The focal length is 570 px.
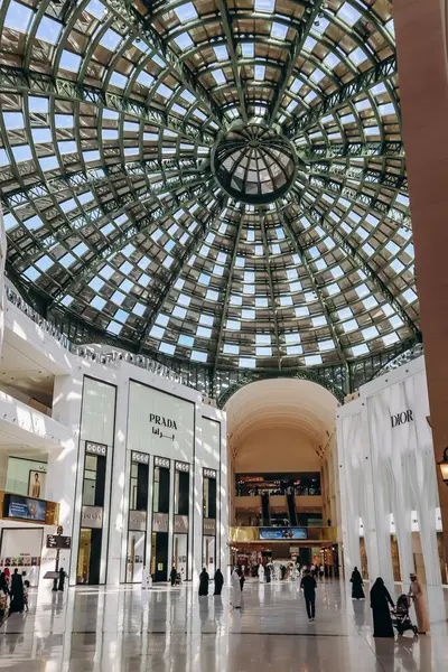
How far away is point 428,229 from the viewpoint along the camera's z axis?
250 inches

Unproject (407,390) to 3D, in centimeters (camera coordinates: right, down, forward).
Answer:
(1349, 400, 4200)

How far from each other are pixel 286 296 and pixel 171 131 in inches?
853

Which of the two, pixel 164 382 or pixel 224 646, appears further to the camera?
pixel 164 382

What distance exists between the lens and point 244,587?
37.7 m

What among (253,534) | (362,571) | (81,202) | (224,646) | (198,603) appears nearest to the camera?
(224,646)

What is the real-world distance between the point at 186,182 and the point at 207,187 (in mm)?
2208

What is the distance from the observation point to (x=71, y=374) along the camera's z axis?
134 ft

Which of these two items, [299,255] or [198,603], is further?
[299,255]

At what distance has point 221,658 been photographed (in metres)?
10.5

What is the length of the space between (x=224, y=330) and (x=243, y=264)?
309 inches

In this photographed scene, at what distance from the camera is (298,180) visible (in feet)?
130

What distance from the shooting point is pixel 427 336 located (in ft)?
20.4

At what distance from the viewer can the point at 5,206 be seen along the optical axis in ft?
117

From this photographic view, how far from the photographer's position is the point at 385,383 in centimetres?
4434

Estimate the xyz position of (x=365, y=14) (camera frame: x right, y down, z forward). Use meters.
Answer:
(6.71, -15.26, 27.02)

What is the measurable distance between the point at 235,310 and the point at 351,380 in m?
13.5

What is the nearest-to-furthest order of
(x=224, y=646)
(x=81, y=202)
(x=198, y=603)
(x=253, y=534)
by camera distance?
(x=224, y=646)
(x=198, y=603)
(x=81, y=202)
(x=253, y=534)

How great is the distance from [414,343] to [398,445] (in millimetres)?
12744

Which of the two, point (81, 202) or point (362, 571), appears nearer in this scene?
point (81, 202)

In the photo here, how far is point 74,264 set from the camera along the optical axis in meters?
44.3

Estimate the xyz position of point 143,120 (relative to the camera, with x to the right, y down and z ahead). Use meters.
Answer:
(-4.59, -12.35, 32.66)

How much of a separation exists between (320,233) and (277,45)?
17728 millimetres
